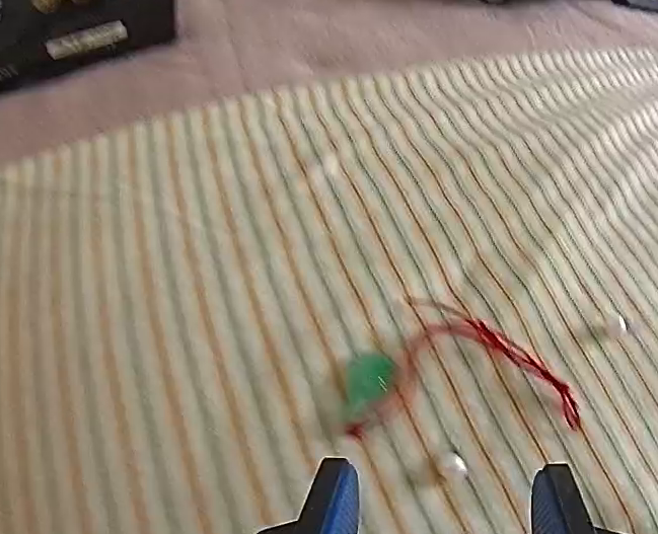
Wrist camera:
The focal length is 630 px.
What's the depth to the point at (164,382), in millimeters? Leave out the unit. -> 210
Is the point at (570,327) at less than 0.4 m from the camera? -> Yep
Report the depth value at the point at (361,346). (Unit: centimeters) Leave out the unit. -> 22.4
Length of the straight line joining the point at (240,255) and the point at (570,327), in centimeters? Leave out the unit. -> 13.5
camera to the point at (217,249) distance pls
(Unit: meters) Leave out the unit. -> 0.252
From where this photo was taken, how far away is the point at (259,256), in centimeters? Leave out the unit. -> 24.9
